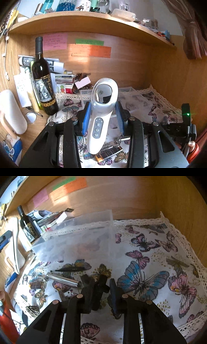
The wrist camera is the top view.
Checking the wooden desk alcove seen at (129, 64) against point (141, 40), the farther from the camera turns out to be the wooden desk alcove seen at (129, 64).
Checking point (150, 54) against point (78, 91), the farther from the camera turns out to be point (150, 54).
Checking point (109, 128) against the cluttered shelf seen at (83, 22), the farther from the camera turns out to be point (109, 128).
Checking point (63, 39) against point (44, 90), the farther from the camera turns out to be point (63, 39).
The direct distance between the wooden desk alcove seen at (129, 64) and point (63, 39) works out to 41.3 cm.
